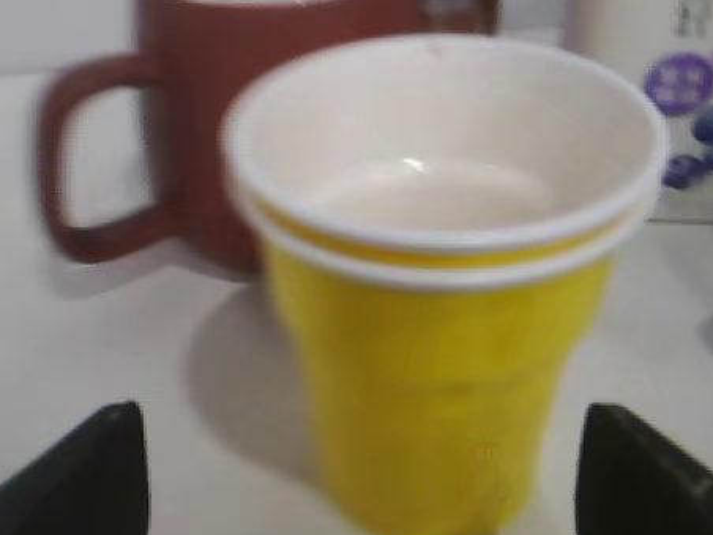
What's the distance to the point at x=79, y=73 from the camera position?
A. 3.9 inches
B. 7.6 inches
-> B.
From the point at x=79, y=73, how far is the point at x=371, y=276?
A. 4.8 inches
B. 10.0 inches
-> A.
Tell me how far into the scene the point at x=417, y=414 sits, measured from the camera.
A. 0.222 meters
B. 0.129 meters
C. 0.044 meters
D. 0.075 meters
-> B.
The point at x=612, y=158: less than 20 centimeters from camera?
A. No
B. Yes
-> B.
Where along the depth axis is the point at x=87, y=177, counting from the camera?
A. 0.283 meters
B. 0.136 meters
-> A.
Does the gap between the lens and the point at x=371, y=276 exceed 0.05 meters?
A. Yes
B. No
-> A.
